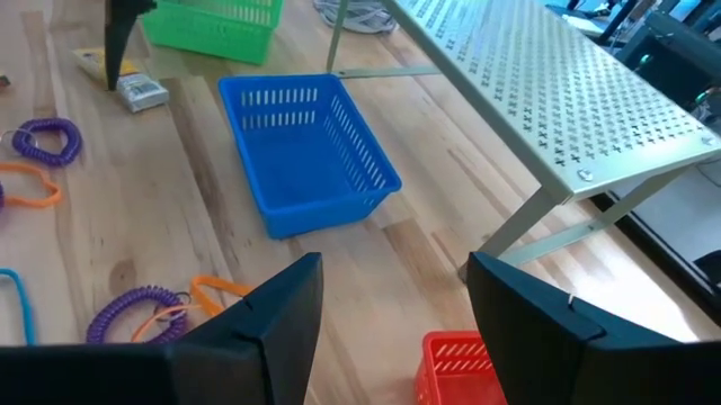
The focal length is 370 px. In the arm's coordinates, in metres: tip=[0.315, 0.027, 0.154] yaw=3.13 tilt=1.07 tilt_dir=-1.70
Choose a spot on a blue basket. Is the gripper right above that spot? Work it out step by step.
Blue basket: at (304, 146)
Spot straight below the gripper: (332, 395)
Offset right in the image ≈ -0.044 m
Offset up in the image ≈ 0.225 m
Image right, in the arm's axes = (cos(yaw), sin(yaw)) = (cos(3.13), sin(3.13)) = (-1.000, 0.012)
Image up, in the arm's axes = (-sin(yaw), cos(yaw)) = (-0.012, -1.000)
Move = offset right * image right + offset up * image up = -0.044 * (-1.000, 0.012) + 0.225 * (-0.012, -1.000) = (0.041, -0.226) m
Goal = tip + move = (0.315, 0.027) + (0.041, -0.226) = (0.356, -0.199) m
Length of the move = sqrt(0.041^2 + (-0.226)^2) = 0.230 m
Lined up (within 0.02 m)? 0.230 >= 0.02, so no
